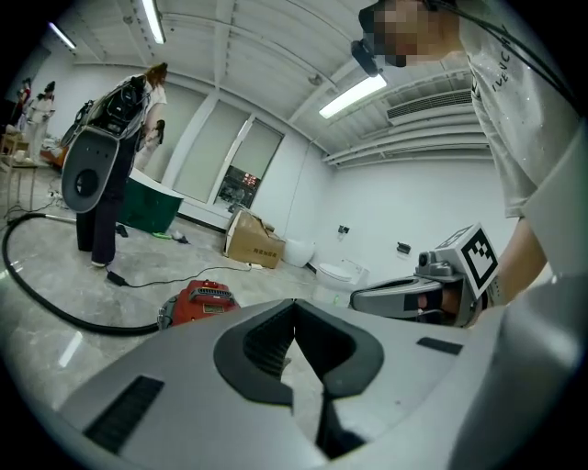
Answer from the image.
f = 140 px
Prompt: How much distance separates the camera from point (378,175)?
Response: 2.24 metres.

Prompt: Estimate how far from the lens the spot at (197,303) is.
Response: 0.34 metres.

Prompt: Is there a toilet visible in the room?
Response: Yes, there is.

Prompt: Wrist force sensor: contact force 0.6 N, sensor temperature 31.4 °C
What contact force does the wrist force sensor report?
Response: The wrist force sensor reports a contact force of 0.6 N.

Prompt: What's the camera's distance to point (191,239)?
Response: 1.70 metres.

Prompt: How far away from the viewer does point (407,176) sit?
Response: 1.75 metres.

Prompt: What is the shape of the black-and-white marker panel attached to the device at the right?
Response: The marker panel is square.

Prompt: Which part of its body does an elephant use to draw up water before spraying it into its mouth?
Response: An elephant uses its trunk to draw up water.

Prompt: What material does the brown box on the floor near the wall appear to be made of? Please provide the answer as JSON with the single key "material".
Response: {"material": "cardboard"}

